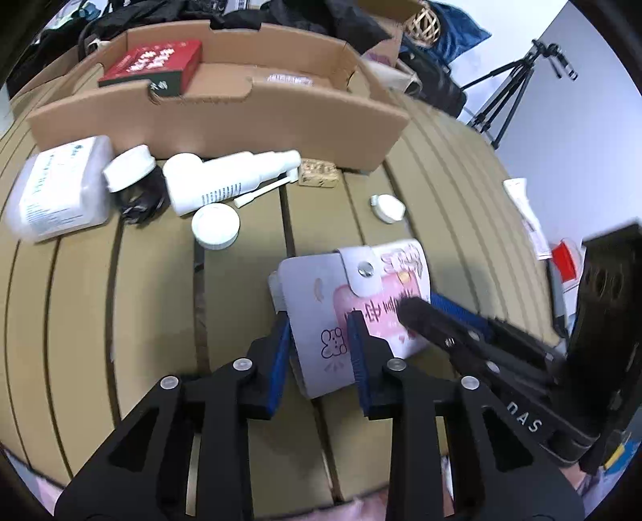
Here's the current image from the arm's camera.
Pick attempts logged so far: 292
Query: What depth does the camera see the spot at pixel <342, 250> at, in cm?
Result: Approx. 13.8 cm
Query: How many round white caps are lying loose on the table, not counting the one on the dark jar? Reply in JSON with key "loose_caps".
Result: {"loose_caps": 2}
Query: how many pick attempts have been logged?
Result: 292 pick attempts
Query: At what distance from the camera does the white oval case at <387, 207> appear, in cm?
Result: Approx. 20.5 cm
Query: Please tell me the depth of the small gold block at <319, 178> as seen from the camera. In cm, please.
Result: Approx. 18.5 cm
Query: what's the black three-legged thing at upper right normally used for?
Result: holding a camera or phone steady
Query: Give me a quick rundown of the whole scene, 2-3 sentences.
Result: A black gripper is reaching over a slatted wooden table toward a white and pink cartoon-print wallet-like item. Behind it are a white bottle, a dark jar, a translucent labelled container and some loose white caps. An open cardboard box sits at the back, with a black tripod off to the upper right.
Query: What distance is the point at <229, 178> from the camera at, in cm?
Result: Approx. 14.1 cm
